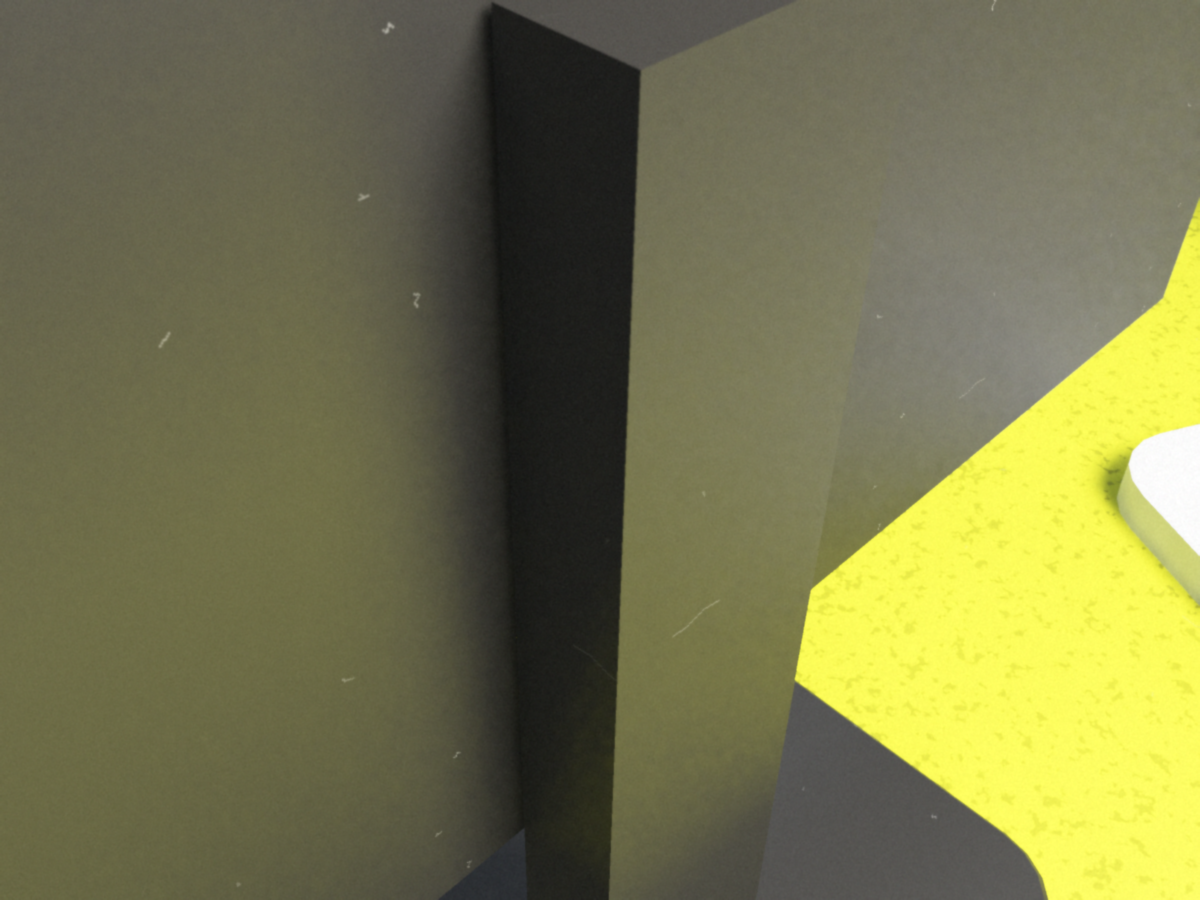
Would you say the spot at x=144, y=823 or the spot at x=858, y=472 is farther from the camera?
spot at x=858, y=472
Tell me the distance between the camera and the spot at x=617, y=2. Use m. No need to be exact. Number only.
0.16
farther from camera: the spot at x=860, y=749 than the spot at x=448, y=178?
yes
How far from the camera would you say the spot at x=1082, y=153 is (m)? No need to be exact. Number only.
0.32
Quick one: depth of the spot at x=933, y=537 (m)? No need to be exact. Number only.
0.49
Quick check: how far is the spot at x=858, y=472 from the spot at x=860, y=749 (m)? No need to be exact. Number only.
0.12
